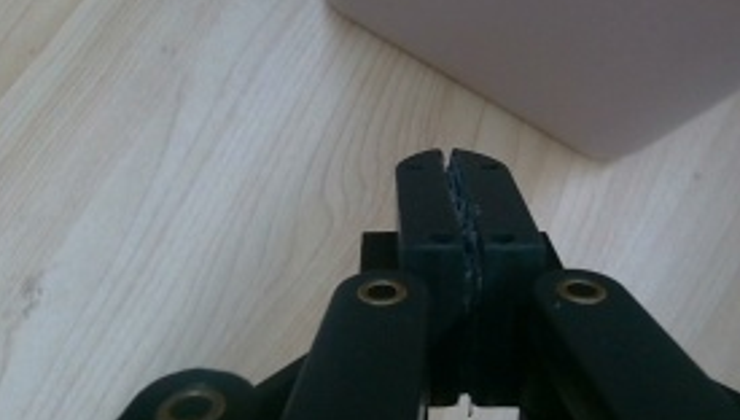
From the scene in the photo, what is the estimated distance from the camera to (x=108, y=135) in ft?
0.75

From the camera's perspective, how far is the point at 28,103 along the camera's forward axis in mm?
230

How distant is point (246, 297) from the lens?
0.707 ft

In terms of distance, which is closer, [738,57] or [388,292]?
[388,292]

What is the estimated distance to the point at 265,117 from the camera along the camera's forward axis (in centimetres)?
22.9

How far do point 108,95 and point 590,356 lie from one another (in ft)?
0.71

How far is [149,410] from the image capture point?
0.06 metres

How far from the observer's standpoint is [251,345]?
21.2 cm

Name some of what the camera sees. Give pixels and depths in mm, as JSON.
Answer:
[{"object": "pink box", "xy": [590, 14], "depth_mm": 147}]

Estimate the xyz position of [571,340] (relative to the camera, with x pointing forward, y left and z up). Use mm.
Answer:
(68, -24, -16)

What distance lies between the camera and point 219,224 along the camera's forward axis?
221 mm

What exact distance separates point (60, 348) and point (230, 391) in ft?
0.58

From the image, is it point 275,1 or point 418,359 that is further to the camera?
point 275,1

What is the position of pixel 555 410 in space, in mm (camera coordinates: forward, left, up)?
(75, -25, -26)

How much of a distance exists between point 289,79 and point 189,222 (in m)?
0.07

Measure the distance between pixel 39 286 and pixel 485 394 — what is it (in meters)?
0.19

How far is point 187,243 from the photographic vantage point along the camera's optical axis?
0.22 m

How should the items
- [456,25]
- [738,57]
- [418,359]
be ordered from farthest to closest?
[456,25], [738,57], [418,359]
